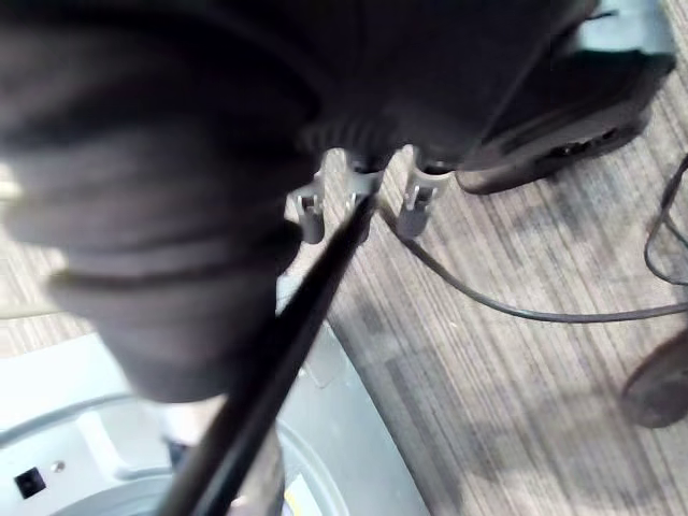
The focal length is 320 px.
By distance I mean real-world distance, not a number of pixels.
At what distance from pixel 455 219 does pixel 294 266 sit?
0.802ft

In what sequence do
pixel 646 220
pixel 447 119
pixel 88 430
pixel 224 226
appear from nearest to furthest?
1. pixel 224 226
2. pixel 447 119
3. pixel 88 430
4. pixel 646 220

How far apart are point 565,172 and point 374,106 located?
420 millimetres

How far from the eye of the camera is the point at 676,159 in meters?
0.336

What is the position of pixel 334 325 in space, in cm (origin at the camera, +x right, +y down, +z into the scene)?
(0.1, 9.7, 57.1)

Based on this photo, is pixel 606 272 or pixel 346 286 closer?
pixel 606 272

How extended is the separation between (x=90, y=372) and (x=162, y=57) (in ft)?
1.124

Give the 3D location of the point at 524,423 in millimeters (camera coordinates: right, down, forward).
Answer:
(273, 220, 465)

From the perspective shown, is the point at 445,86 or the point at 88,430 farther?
the point at 88,430

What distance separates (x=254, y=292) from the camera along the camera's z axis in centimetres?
6.0

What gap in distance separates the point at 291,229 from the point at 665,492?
631mm

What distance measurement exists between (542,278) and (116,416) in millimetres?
495

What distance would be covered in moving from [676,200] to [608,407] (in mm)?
264

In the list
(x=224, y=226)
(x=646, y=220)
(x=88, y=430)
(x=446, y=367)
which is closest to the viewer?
(x=224, y=226)

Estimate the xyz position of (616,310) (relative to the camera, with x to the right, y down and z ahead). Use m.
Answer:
(0.341, 0.048, 0.389)

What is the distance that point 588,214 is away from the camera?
1.249 feet

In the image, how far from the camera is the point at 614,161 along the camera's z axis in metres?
0.360

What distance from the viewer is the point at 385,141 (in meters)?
0.081

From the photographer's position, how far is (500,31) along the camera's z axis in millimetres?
60

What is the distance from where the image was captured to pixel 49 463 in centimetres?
24.8

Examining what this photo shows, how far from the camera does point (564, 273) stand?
0.404 meters

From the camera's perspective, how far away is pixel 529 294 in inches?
16.75
